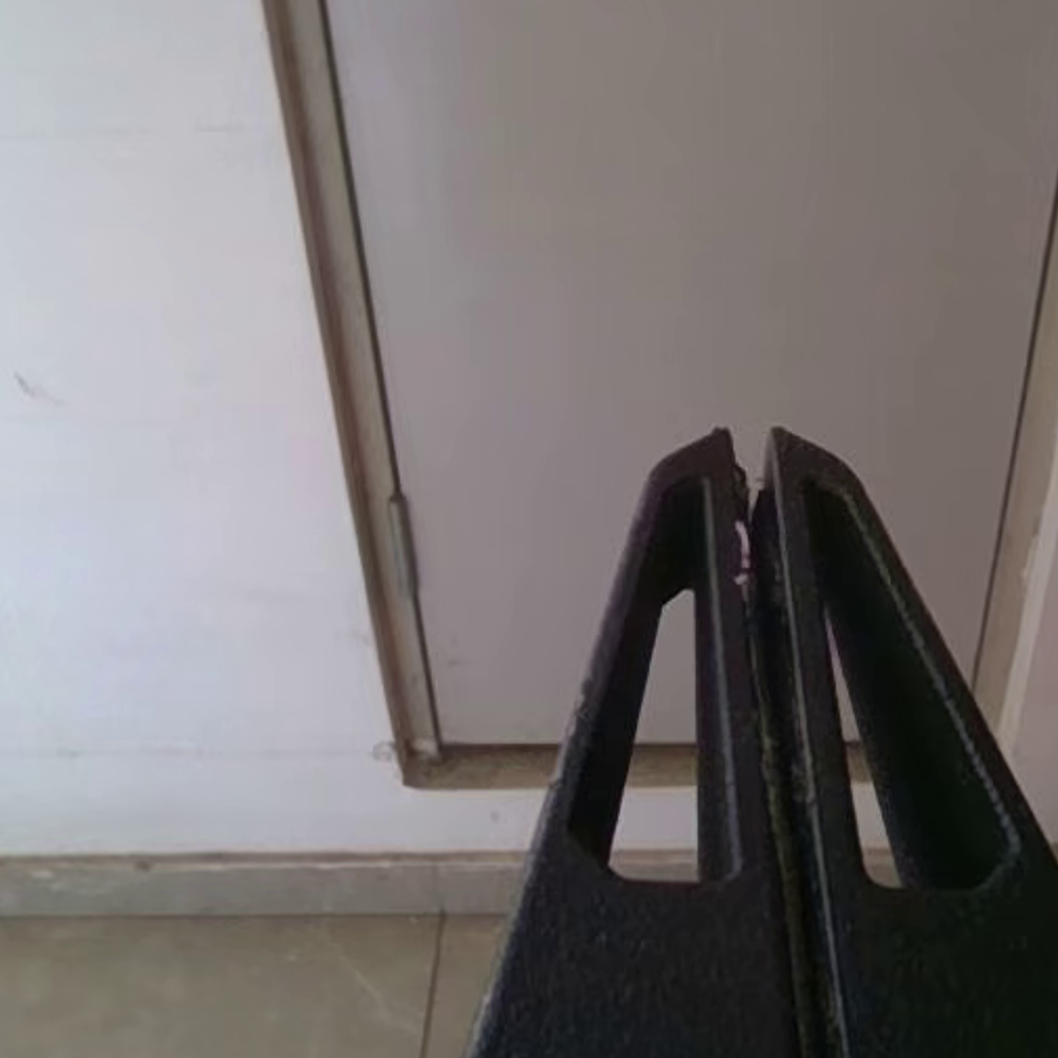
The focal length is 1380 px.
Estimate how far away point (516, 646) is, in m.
1.219
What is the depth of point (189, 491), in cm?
108.4
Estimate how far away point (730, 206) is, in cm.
96.3
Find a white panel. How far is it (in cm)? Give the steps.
Location: (709, 185)
Endpoints: (365, 253), (1044, 253)
Apparent span = 1044 - 365 = 679 px
Actual span ~ 48.6 cm
Distance = focal length * actual span / apparent span = 1380 * 48.6 / 679 = 98.8 cm
